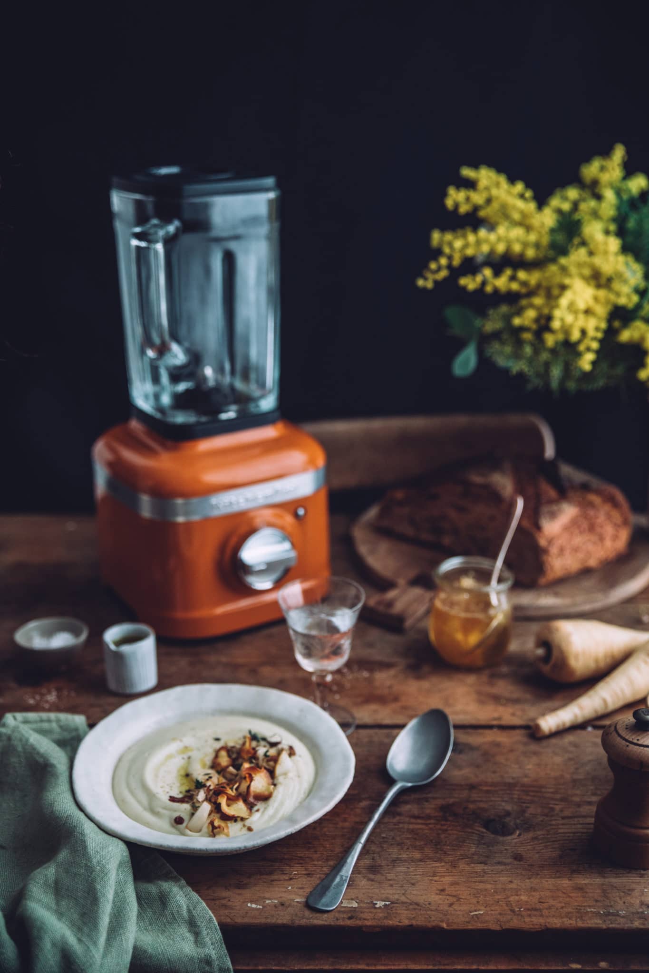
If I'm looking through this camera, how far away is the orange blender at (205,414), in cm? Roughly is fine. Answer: 121 cm
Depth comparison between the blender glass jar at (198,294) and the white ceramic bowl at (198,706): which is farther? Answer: the blender glass jar
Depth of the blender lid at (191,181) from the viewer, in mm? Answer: 1123 mm
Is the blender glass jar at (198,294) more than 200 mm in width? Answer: no
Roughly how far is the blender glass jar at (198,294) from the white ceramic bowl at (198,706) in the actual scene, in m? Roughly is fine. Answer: 0.38 m
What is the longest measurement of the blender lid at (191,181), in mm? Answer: 134 mm
